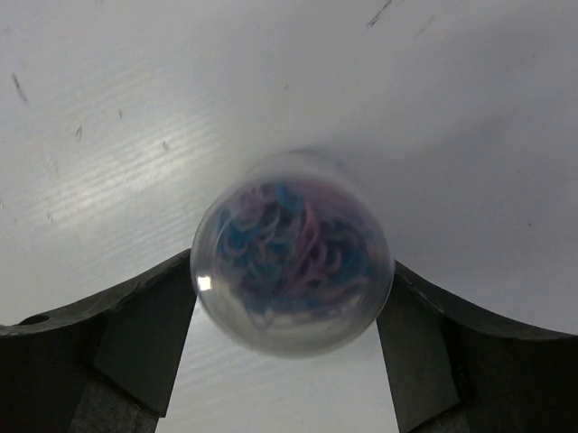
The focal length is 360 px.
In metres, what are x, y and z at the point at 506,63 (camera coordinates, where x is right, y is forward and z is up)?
(0.080, 0.134, 0.058)

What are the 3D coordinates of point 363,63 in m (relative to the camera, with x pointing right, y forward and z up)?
(0.026, 0.136, 0.058)

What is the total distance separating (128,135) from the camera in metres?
0.147

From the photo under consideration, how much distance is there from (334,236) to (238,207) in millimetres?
28

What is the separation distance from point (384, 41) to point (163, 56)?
0.086 m

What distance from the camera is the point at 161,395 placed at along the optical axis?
11.0cm

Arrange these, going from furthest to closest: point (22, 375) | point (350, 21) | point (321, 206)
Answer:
point (350, 21)
point (321, 206)
point (22, 375)

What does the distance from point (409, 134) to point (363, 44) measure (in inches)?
1.54

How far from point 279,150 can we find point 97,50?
81 mm

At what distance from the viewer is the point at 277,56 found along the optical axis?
0.137 meters

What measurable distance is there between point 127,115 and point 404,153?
114mm

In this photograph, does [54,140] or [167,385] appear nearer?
[167,385]

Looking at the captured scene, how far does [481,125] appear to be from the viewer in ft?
0.460

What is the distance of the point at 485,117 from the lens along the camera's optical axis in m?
0.139

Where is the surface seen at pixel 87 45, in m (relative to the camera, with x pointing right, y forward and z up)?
(-0.082, 0.138, 0.067)

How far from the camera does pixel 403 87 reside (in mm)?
138

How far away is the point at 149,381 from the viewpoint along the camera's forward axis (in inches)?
3.99

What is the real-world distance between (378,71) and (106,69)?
0.354 feet

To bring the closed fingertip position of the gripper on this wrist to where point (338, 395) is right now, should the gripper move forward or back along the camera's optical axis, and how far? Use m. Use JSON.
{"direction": "forward", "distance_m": 0.026}

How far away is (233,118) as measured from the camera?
143 mm

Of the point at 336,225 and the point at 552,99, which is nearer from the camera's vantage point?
the point at 336,225

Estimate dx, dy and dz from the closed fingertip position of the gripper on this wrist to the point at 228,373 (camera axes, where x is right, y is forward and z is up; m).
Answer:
(-0.028, 0.026, -0.060)

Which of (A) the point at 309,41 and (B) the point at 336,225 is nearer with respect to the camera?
(B) the point at 336,225

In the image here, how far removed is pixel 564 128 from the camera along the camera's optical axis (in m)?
0.139

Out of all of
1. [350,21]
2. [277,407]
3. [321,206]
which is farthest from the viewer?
[277,407]

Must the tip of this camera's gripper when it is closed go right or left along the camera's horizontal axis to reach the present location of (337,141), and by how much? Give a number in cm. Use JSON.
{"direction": "right", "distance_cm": 2.2}

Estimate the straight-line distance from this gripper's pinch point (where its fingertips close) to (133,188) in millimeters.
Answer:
71
